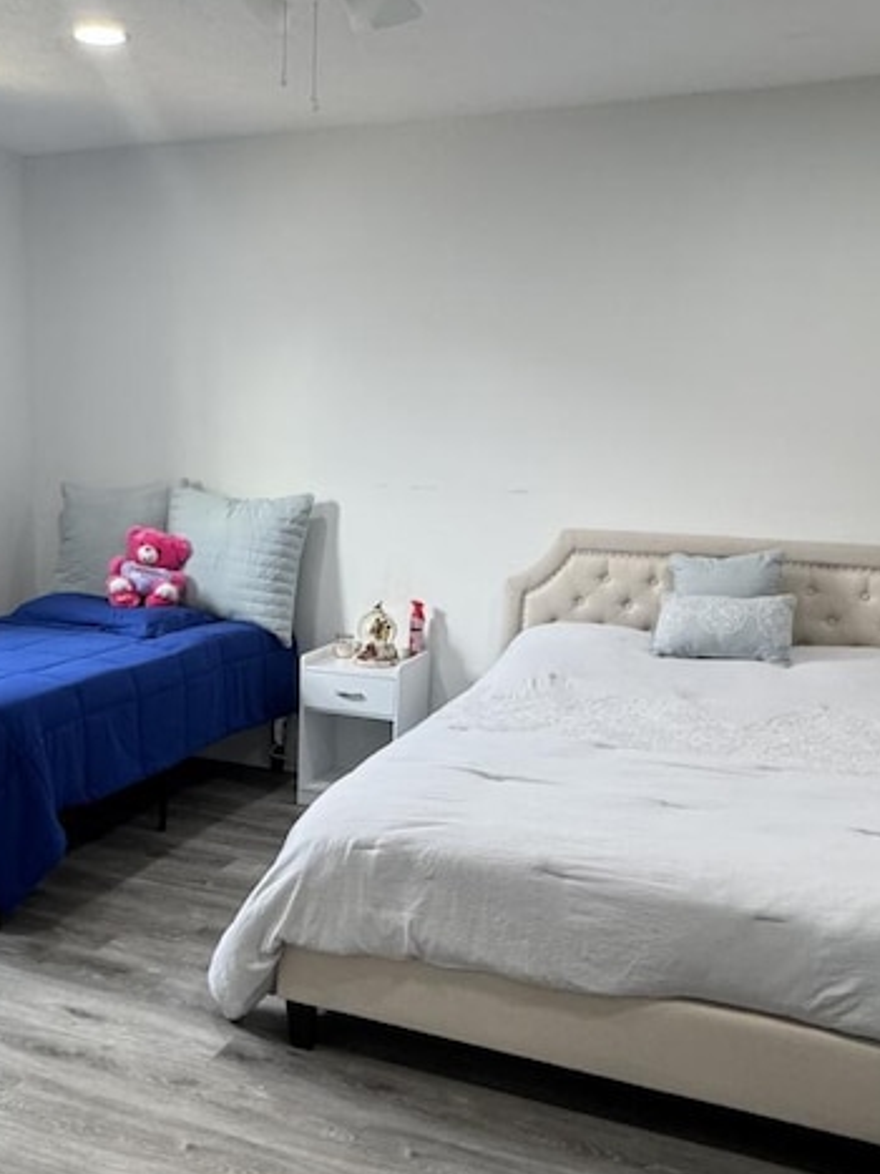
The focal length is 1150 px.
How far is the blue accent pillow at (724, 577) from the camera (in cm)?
385.2
